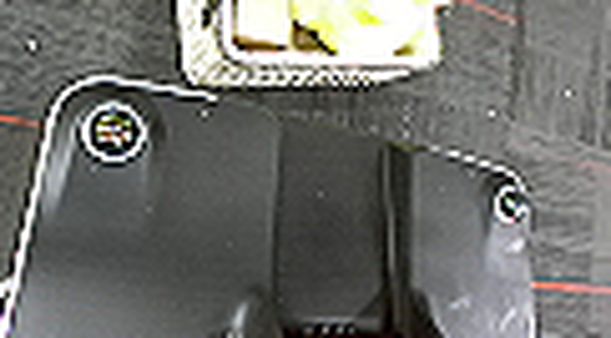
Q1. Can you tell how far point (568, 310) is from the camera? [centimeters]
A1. 112.2

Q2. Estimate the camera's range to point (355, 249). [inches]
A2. 22.1

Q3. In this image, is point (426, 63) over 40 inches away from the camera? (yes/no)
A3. No.

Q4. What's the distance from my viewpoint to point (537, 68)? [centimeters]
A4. 110.6

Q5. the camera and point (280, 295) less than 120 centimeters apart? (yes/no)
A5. Yes.

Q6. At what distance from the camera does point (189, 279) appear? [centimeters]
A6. 42.5

